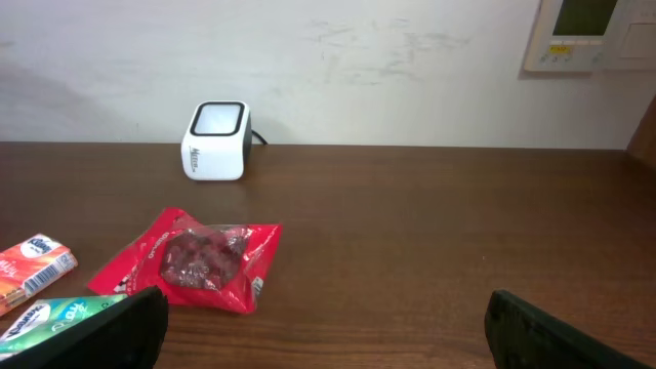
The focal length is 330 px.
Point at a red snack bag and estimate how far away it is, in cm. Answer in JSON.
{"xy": [206, 261], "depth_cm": 29.0}
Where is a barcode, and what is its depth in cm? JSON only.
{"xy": [42, 278], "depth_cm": 31.0}
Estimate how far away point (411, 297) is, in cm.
31.0
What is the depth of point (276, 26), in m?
0.53
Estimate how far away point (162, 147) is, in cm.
61.3
